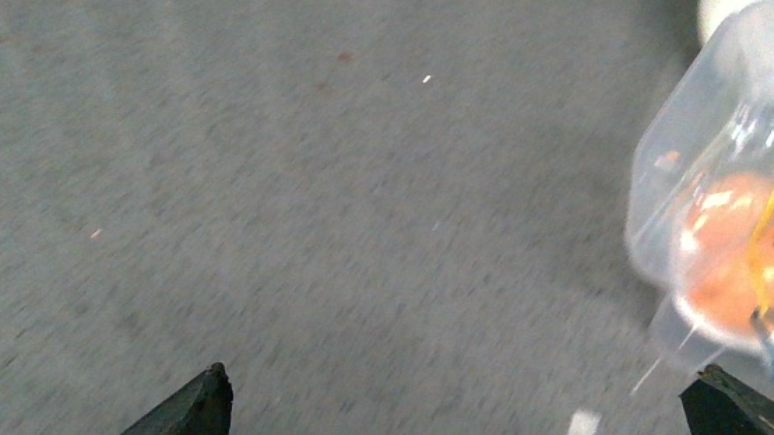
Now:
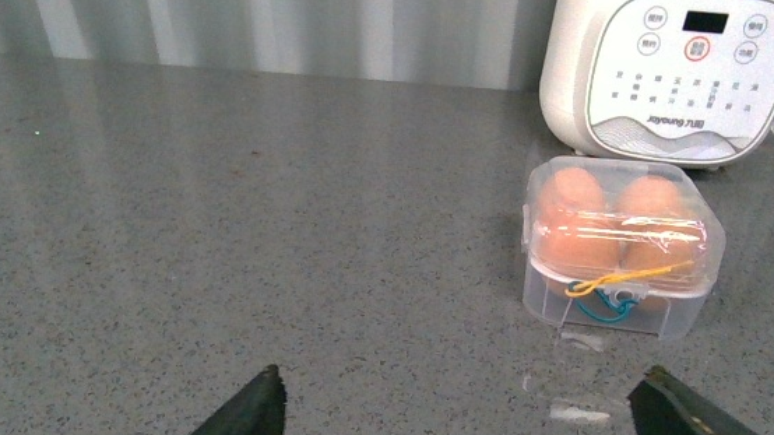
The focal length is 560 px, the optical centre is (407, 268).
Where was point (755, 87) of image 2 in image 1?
out of view
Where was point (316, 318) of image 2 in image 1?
[409, 327]
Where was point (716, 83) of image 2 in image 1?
out of view
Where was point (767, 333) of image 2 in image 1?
out of view
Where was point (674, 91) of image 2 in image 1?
out of view
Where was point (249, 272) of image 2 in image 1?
[335, 247]
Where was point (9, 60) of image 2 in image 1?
out of view
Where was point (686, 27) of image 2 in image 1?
out of view
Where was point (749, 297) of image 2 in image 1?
out of view
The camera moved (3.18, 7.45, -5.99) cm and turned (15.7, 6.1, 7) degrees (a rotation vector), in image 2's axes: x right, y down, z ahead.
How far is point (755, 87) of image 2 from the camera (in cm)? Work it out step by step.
Same point in image 1: out of view, so can't triangulate
Depth by eye ≈ 45.0 cm
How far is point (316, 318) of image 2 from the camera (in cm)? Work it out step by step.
Same point in image 1: (409, 327)
Lens distortion: small
With the camera's turn undone = (409, 327) rotated by (-15.7, -6.1, -7) degrees = (365, 495)
Parallax in y = 495 - 318 = 177 px
Pixels from centre = 495 - 268 = 227 px
Depth = (focal length · move down - pixels from centre · move ahead) / parallax = (560 · 7.45 - 227 · (-5.99)) / 177 = (4172 - (-1359.73)) / 177 = 5531.73 / 177 = 31.3 cm
